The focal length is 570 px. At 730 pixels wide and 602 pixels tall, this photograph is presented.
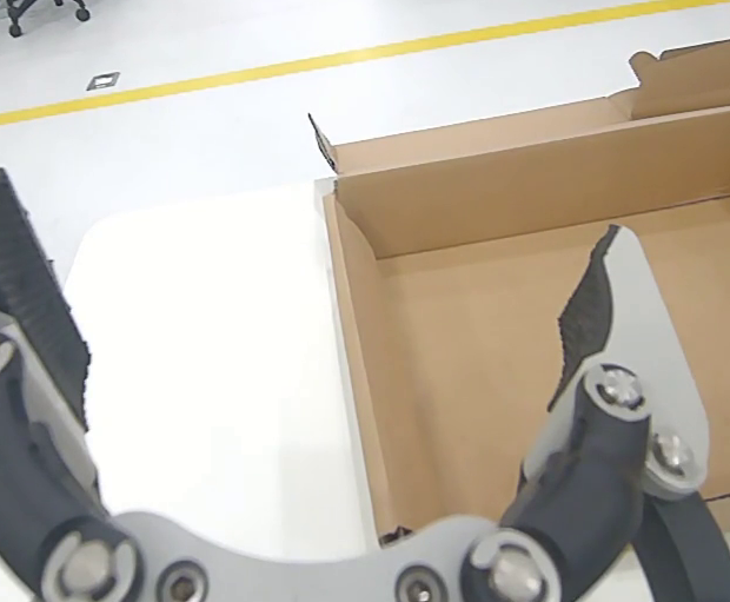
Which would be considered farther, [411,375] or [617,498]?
[411,375]

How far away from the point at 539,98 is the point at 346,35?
2.726ft

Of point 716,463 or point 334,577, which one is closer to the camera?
point 334,577

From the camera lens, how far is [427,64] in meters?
1.904

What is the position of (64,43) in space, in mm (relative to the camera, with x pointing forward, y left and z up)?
(2397, 1443, 1221)

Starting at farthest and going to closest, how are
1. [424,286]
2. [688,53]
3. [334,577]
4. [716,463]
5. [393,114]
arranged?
[393,114] > [688,53] > [424,286] > [716,463] > [334,577]

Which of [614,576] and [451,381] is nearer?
[614,576]

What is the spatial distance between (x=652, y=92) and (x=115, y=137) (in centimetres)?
176.0

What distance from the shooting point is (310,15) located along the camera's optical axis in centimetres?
224.5

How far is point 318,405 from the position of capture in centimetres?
35.6

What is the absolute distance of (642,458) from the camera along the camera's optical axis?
82 mm

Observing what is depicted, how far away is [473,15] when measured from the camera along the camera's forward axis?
210.0 centimetres

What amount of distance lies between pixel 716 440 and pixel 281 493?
22.3 cm

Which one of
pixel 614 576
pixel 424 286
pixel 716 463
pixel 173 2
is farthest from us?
pixel 173 2

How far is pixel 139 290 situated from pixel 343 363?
172mm

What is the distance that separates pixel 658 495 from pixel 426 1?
2488 mm

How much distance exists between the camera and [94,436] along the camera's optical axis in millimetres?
348

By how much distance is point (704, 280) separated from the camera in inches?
14.66

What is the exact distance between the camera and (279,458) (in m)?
0.336

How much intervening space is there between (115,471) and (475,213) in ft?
0.930

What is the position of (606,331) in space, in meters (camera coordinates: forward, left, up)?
(0.101, -0.041, -0.005)

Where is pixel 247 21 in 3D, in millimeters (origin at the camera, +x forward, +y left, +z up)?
(2288, 506, 1221)

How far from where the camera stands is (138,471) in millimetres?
334
